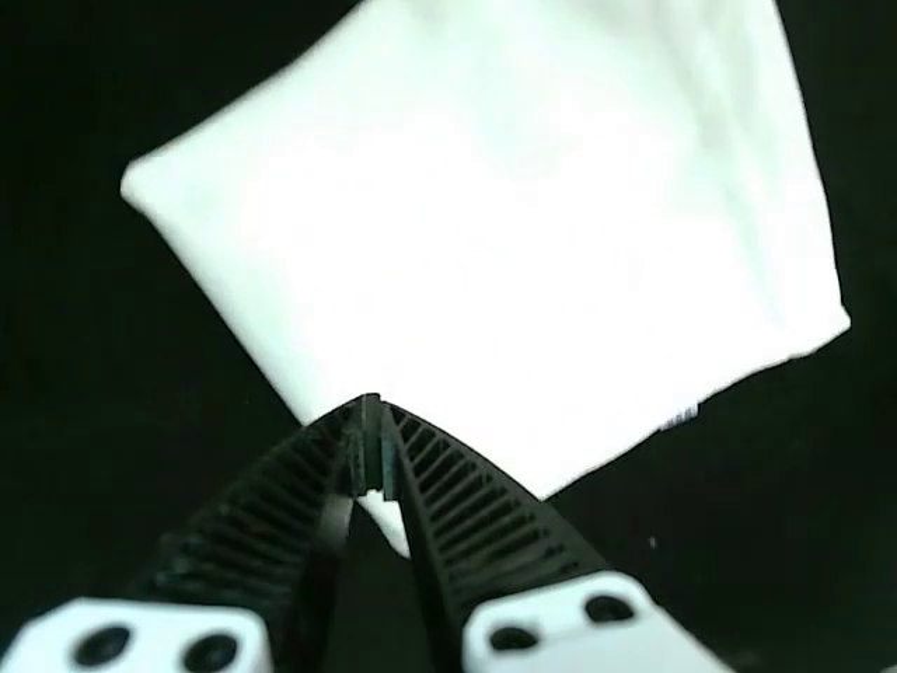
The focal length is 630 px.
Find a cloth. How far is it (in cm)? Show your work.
Location: (552, 206)
Endpoints: (254, 359), (791, 67)
Size in the image = √((791 − 254)² + (359 − 67)²) = 611 px
True size ≈ 20.7 cm
Depth = focal length × true size ÷ size in the image = 630 × 20.7 ÷ 611 = 21.3 cm
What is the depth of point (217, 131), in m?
0.221
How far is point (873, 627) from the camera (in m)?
0.244
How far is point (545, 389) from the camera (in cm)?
23.0
